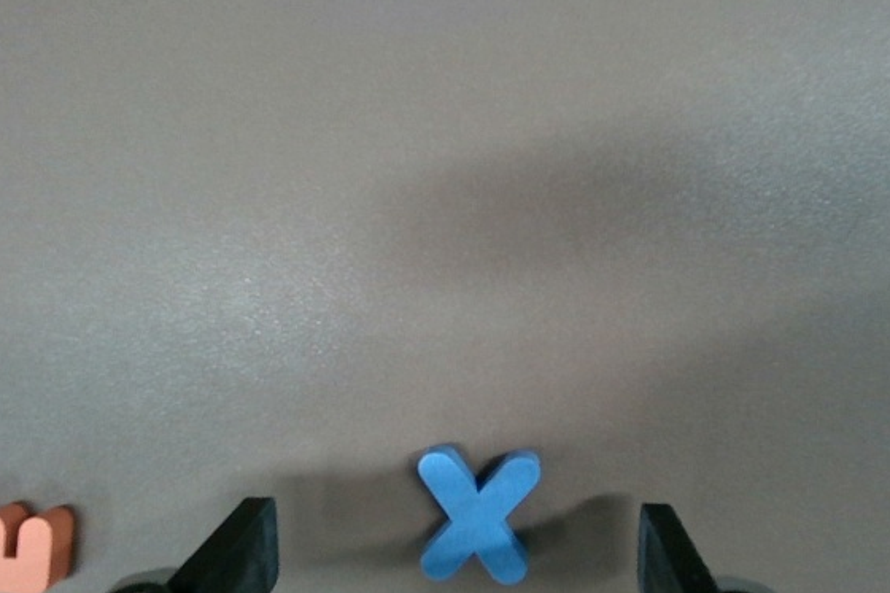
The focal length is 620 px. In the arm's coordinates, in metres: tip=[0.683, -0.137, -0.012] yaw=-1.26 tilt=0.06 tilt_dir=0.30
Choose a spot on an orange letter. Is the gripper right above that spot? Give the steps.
Orange letter: at (24, 549)
Where the gripper would land: (459, 532)
Error right in the picture ≈ -0.106 m
Error up in the picture ≈ 0.003 m
Picture right, in the arm's axes = (cos(yaw), sin(yaw)) = (cos(-1.26), sin(-1.26)) = (0.306, -0.952)
Picture up, in the arm's axes = (-sin(yaw), cos(yaw)) = (0.952, 0.306)
Move = error right · picture right + error up · picture up = -0.106 · (0.306, -0.952) + 0.003 · (0.952, 0.306) = (-0.030, 0.102) m
New position = tip + move = (0.683, -0.137) + (-0.030, 0.102) = (0.653, -0.035) m
Length of the move = √((-0.030)² + 0.102²) = 0.106 m
Lined up (within 0.02 m)? 0.106 ≥ 0.02, so no
